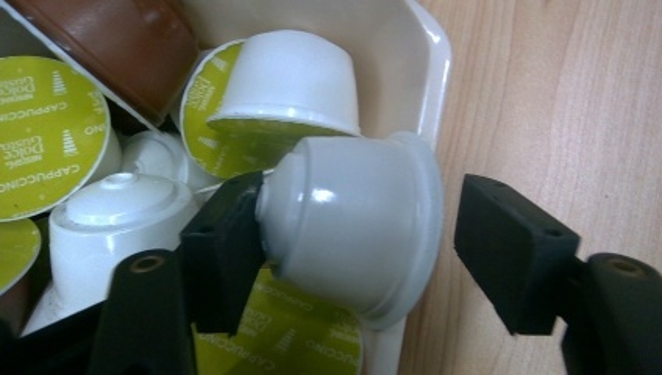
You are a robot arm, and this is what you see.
- Where in the image can you see the white tray?
- (425,86)
- Find the distance between the white capsule at (352,227) and the camera. In mm, please.
- 68 mm
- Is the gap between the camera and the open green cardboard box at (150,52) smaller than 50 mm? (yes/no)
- This image doesn't seem to have an open green cardboard box in it.
